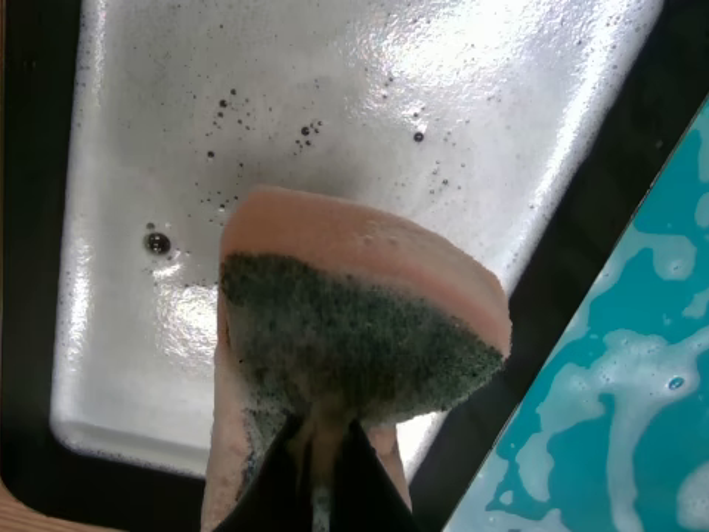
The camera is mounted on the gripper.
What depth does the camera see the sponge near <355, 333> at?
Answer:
9.5 cm.
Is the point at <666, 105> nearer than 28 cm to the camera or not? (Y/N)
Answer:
Y.
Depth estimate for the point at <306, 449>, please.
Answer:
7.7 cm.
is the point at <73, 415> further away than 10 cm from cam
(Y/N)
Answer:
Y.
